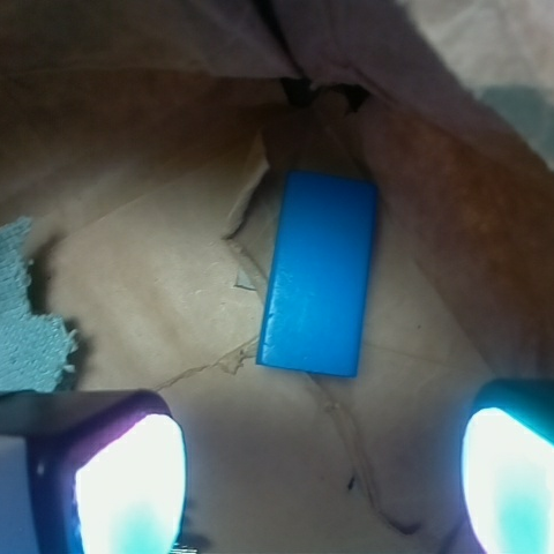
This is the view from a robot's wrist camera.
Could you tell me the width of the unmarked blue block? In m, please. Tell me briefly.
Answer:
The unmarked blue block: about 0.030 m.
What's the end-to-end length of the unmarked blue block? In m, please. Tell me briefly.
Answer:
Looks like 0.062 m.
